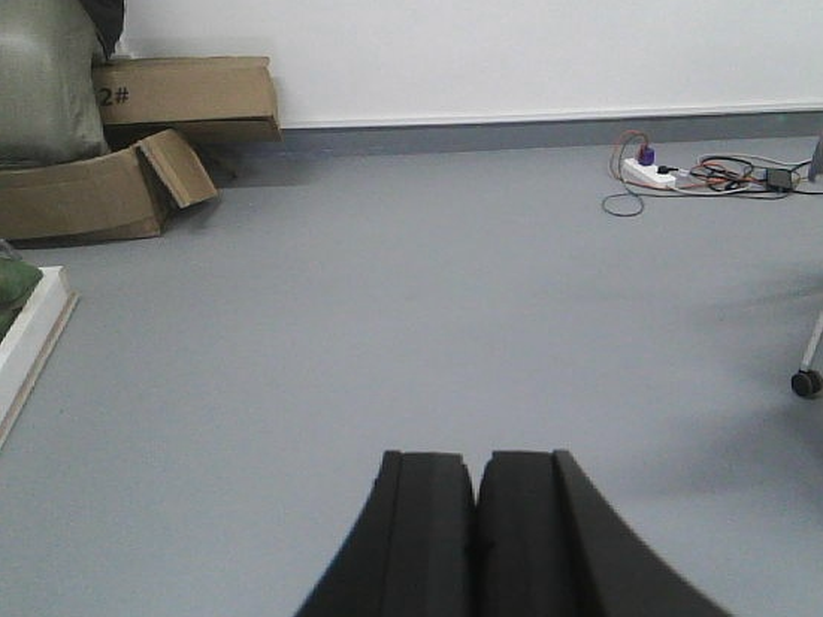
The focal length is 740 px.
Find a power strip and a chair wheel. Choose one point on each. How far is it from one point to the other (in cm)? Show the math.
Power strip: pixel (644, 175), depth ≈ 251.4 cm
Chair wheel: pixel (807, 381), depth ≈ 156.8 cm
Gap across the image ≈ 61.8 cm
Depth gap = 251.4 - 156.8 = 94.6 cm
Distance = √(gap across the image² + depth gap²) = √(61.8² + 94.6²) = 113.0 cm
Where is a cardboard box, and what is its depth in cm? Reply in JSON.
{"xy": [120, 194], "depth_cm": 203.6}
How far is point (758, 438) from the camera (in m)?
1.477
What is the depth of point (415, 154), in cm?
271.4
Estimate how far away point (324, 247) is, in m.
2.111
